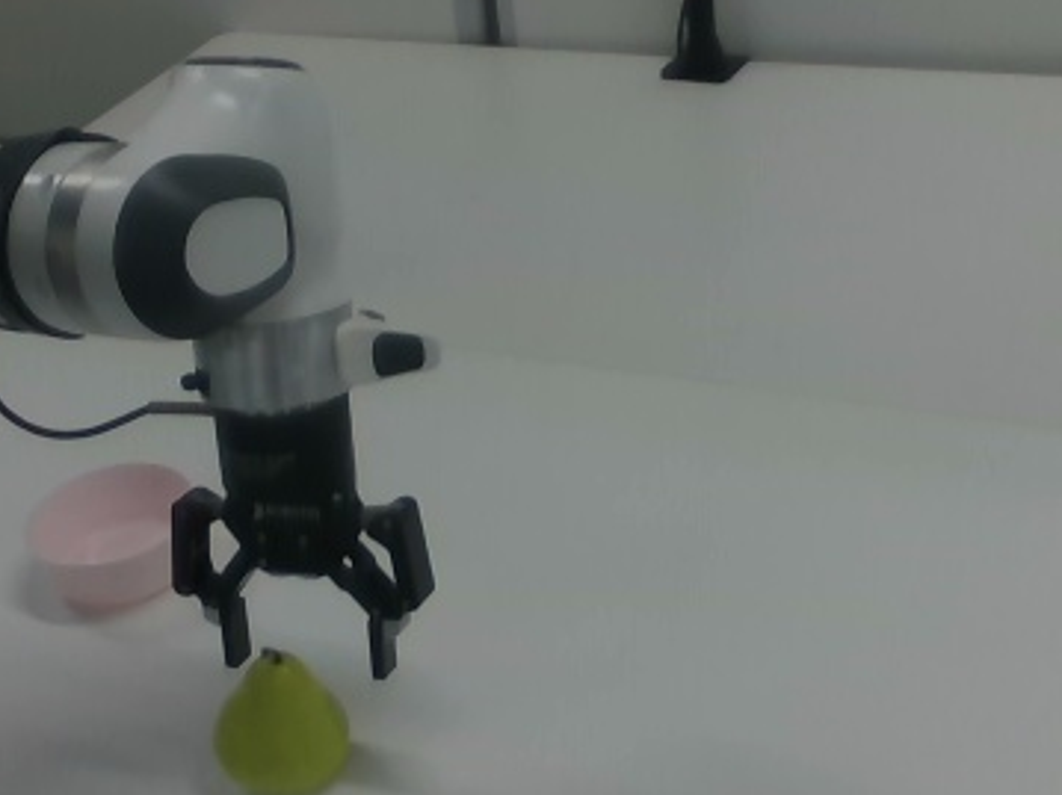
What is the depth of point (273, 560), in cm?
100.0
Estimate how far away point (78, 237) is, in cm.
83.4
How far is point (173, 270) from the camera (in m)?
0.833
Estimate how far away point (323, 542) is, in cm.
98.3
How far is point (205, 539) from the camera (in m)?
1.028
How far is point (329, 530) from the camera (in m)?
0.981
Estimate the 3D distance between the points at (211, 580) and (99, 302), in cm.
23.9
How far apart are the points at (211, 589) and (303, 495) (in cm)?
10.1
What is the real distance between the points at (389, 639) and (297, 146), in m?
0.278
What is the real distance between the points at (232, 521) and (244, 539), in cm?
1.2
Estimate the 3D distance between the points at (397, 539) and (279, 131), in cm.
22.7
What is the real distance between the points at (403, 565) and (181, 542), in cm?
13.5
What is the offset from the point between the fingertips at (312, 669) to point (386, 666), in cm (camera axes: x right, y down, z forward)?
4.3, -0.5, -2.6
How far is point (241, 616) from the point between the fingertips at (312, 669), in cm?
5.2
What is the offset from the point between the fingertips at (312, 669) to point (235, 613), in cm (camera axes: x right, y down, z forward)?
-4.4, -3.2, 0.3
